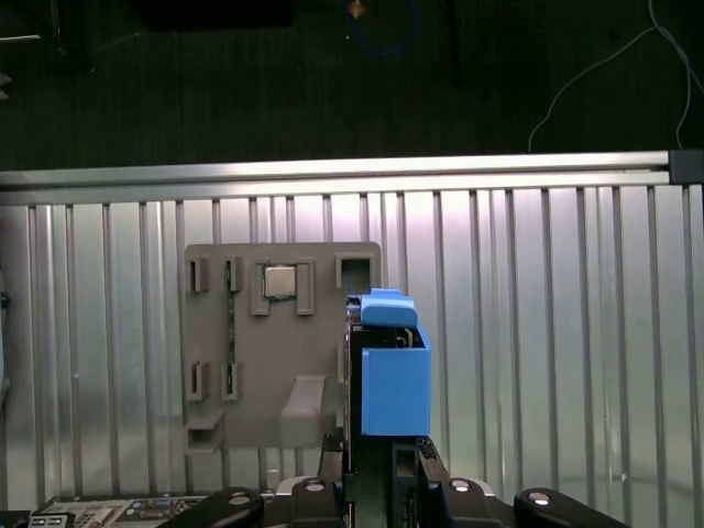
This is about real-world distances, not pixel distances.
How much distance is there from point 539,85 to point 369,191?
110.8 cm

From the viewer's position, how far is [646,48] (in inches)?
52.04

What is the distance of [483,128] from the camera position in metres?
1.298

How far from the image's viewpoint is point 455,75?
129.9cm

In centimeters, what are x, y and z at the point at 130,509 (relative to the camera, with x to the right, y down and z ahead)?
(-22.1, 24.0, 42.9)

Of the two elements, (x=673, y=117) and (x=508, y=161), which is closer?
(x=508, y=161)

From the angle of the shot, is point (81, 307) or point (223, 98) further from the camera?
point (223, 98)

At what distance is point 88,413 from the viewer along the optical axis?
0.461 metres

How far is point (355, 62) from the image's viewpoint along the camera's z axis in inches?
50.80

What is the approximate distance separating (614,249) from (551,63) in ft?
3.542

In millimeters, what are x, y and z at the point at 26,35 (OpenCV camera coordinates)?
(-834, -598, 1105)

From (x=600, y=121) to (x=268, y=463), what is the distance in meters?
1.362

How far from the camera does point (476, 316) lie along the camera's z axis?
0.470 metres

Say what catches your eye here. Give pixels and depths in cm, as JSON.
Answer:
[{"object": "desk", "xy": [550, 331], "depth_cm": 47.1}, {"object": "disk", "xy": [391, 374], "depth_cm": 12.1}, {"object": "grey parts tray", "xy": [281, 342], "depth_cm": 45.8}]

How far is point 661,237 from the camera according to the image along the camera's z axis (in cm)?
47.5

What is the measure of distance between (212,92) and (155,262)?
0.985m

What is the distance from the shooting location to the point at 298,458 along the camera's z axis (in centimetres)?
46.7
